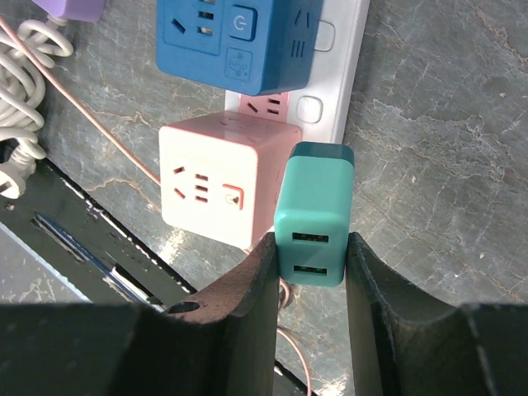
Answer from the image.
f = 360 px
Prompt: To grasp the teal plug at <313, 210>, what opening width is needed?
Response: 1.0 inches

Prompt: Report the longest visible dimension of the teal plug at <313, 210>.
Response: 2.2 inches

Prompt: How far does the teal plug at <313, 210> lie from the point of view of this shot?
Response: 4.7 inches

